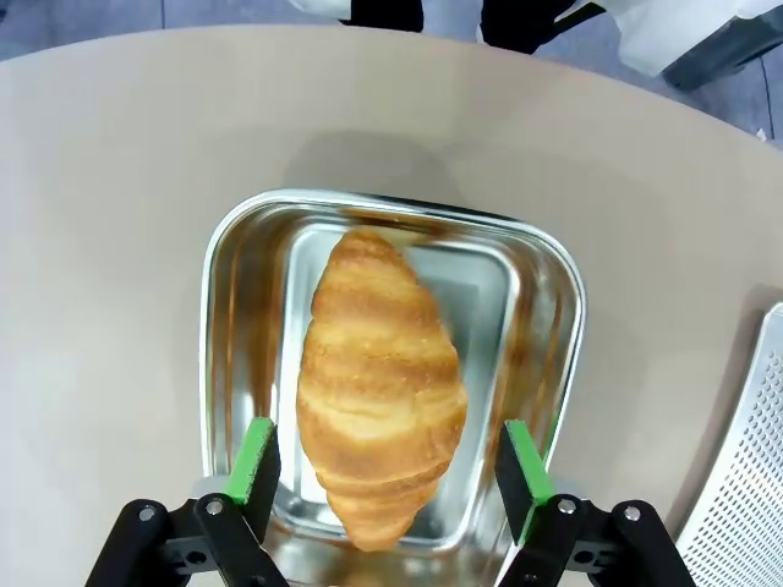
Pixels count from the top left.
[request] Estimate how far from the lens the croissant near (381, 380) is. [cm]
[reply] I'd say 15.2 centimetres.
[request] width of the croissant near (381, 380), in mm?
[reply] About 64 millimetres across.
